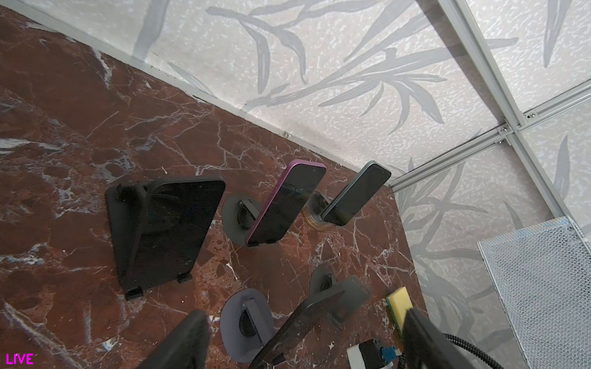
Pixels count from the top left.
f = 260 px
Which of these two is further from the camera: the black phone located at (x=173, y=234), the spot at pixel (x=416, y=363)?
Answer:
the black phone located at (x=173, y=234)
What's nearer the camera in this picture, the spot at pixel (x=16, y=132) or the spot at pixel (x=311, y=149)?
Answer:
the spot at pixel (x=16, y=132)
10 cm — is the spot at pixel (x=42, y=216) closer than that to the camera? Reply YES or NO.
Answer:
NO
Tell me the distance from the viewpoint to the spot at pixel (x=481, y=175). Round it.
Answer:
74 cm
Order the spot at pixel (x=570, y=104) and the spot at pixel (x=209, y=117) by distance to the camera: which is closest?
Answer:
the spot at pixel (x=209, y=117)
